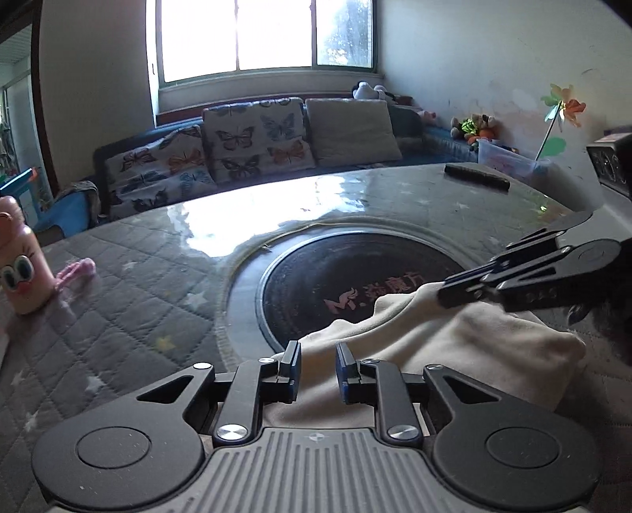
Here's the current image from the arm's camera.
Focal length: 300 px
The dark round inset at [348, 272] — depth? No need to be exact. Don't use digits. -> three hundred fifteen millimetres
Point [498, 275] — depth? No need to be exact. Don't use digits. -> one hundred seventy-seven millimetres
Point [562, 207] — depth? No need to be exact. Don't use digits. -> five hundred ten millimetres
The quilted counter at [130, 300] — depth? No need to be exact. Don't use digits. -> two hundred seventy-five millimetres
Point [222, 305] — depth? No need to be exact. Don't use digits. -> two hundred seventy-two millimetres
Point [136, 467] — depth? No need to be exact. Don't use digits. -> forty-two millimetres
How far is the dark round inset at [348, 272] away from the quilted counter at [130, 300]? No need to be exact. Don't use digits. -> two hundred forty-three millimetres
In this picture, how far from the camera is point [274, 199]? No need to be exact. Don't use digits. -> four hundred seventy-seven millimetres
